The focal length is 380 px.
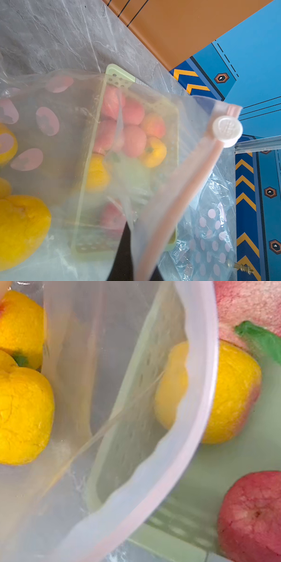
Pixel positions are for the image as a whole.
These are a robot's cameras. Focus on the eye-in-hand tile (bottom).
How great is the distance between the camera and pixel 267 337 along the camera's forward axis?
0.919ft

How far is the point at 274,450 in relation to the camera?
0.295m

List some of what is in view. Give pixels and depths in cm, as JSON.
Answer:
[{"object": "round yellow peach", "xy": [3, 414], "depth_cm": 21.5}]

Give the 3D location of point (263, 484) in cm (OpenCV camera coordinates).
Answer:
(6.1, 3.1, 24.1)

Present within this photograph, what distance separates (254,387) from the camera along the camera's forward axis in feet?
0.885

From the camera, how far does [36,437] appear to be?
0.764 ft

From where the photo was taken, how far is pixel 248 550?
232 millimetres

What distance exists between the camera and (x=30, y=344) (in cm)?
28.4

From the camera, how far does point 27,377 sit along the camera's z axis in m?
0.229

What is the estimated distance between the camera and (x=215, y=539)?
0.915 feet

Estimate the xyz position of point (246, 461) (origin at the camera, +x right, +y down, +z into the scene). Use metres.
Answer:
(0.065, 0.025, 0.295)
